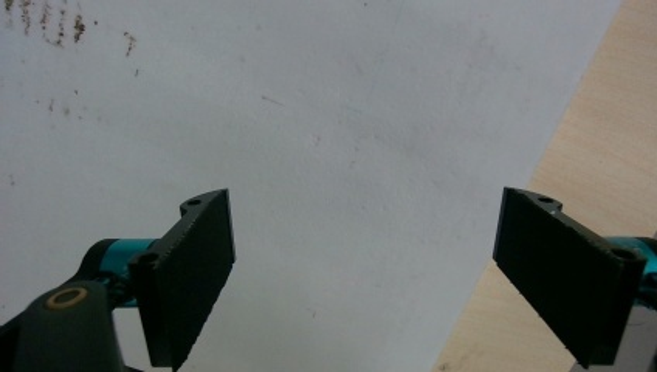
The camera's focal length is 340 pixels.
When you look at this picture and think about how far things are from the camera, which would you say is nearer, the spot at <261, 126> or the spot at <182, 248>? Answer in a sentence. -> It looks like the spot at <182, 248> is nearer.
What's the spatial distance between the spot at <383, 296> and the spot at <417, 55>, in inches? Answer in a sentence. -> They're about 6.7 inches apart.
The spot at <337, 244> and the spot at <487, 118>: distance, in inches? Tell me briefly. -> Roughly 5.2 inches.
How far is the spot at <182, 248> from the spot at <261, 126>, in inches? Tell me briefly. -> 6.4 inches or so.
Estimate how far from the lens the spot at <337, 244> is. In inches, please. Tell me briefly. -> Depth: 9.5 inches.
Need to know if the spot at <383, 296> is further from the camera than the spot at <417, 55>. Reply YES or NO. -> YES.
